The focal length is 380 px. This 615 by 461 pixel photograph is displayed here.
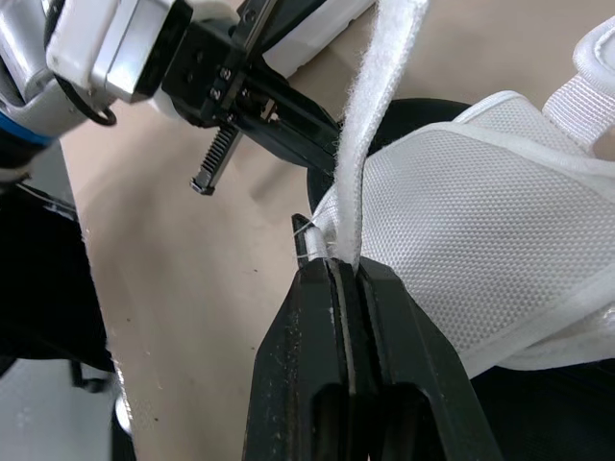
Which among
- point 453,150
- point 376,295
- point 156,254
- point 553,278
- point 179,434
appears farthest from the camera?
point 156,254

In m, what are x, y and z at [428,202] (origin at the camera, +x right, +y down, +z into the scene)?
(0.043, -0.011, 0.135)

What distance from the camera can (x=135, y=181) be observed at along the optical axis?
30.1 cm

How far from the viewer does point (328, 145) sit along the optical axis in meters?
0.168

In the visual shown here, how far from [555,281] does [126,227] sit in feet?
0.898

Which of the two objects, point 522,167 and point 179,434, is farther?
point 179,434

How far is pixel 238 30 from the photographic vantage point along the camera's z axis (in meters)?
0.169

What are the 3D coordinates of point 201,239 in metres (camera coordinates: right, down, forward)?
(-0.068, 0.005, 0.239)

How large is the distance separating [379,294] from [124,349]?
221 mm

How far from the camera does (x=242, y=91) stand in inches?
6.96

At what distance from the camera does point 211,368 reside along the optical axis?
198 millimetres

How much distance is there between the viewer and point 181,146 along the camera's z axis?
0.286 metres

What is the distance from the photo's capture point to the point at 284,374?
5.9 centimetres

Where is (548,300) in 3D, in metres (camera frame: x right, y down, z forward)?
(0.069, 0.019, 0.106)

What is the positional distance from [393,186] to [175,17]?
10.3 cm

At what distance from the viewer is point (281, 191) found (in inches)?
8.71

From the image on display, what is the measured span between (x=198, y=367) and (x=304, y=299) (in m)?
0.158

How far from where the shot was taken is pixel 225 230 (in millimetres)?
231

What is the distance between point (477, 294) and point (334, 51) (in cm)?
19.3

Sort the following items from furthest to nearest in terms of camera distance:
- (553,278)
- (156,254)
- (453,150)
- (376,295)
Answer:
(156,254) > (453,150) > (553,278) > (376,295)

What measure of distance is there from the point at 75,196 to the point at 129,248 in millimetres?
114

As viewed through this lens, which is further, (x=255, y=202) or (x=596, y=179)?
(x=255, y=202)

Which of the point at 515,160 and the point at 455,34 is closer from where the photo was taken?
the point at 515,160
